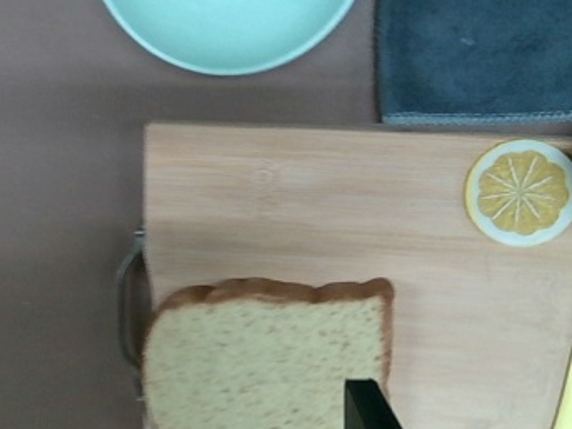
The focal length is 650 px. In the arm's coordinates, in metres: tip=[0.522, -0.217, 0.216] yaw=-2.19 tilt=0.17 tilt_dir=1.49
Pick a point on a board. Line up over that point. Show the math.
Board: at (339, 206)
Spot straight below the gripper: (240, 188)
Gap right in the picture ≈ 0.055 m
Gap up in the picture ≈ -0.009 m
Picture right, in the arm's axes = (cos(yaw), sin(yaw)) = (cos(-2.19), sin(-2.19)) = (-0.580, -0.814)
Picture up, in the arm's axes = (-sin(yaw), cos(yaw)) = (0.814, -0.580)
Move = gap right * picture right + gap up * picture up = 0.055 * (-0.580, -0.814) + (-0.009) * (0.814, -0.580) = (-0.039, -0.040) m
Goal = tip + move = (0.522, -0.217) + (-0.039, -0.040) = (0.483, -0.257) m
Length of the move = sqrt((-0.039)^2 + (-0.040)^2) = 0.056 m
Lined up to begin with (within 0.02 m)? 0.056 >= 0.02, so no
